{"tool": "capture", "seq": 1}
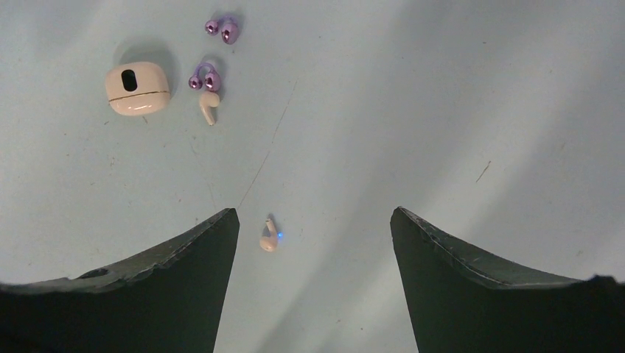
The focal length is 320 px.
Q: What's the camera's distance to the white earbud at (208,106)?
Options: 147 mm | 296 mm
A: 296 mm
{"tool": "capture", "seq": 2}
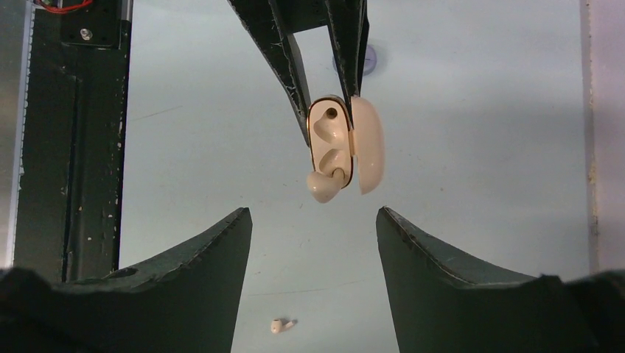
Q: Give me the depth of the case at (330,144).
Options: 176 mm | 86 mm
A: 176 mm
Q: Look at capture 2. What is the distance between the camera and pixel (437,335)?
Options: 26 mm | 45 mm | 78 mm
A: 78 mm
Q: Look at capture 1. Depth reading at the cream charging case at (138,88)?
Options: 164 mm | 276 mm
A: 276 mm
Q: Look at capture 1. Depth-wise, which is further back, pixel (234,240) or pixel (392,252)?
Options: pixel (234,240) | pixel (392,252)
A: pixel (392,252)
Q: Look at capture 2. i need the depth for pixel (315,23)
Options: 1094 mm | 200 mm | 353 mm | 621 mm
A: 200 mm
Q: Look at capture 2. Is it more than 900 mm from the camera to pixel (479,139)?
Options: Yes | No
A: No
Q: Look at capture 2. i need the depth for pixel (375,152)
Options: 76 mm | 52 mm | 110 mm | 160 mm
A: 160 mm
